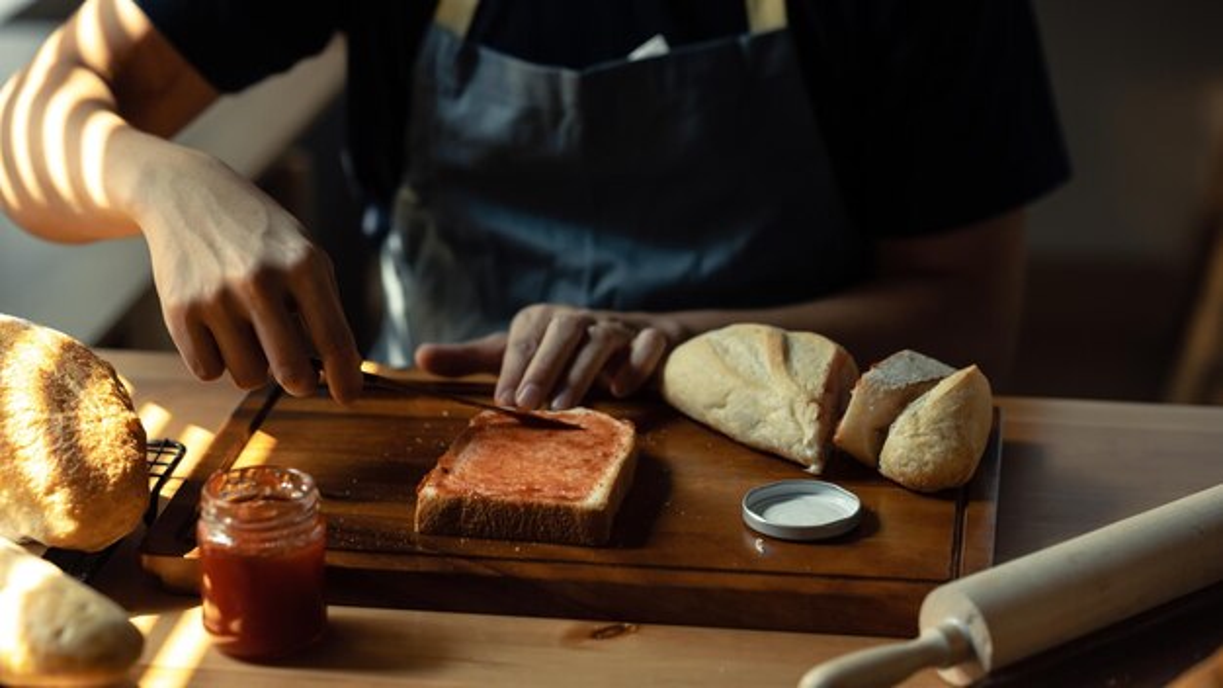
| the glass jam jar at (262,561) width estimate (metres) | 0.06 |
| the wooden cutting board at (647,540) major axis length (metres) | 0.42 |
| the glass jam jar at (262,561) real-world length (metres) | 0.09 |
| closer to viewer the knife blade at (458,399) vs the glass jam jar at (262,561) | glass jam jar |
